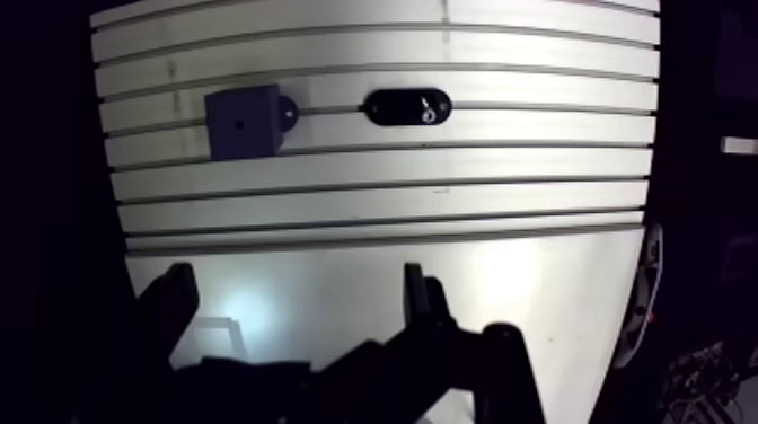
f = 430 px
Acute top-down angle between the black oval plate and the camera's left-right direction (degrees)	1
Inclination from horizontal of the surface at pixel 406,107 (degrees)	12
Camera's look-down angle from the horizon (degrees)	71
